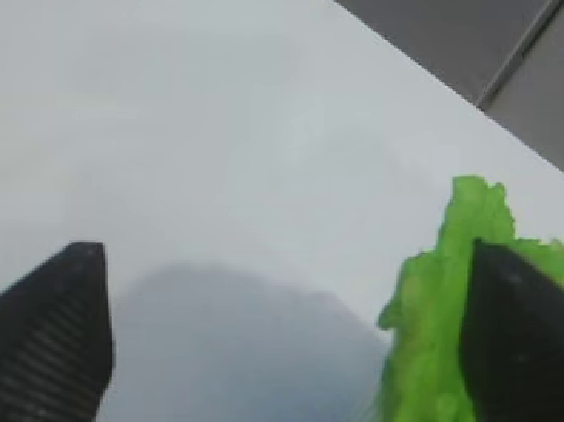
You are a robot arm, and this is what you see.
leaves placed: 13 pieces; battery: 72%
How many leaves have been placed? 13 pieces
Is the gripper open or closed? It's open
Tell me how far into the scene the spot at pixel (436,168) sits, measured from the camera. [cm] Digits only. 32.8
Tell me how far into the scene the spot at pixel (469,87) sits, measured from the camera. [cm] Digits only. 71.6
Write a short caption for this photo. A gripper's dark fingers reach over a white surface beside a bright green, leafy item.
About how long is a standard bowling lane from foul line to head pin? A standard bowling lane is about 60 feet, or 18 metres, from the foul line to the head pin.
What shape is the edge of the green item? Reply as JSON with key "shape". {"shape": "ruffled and irregular"}
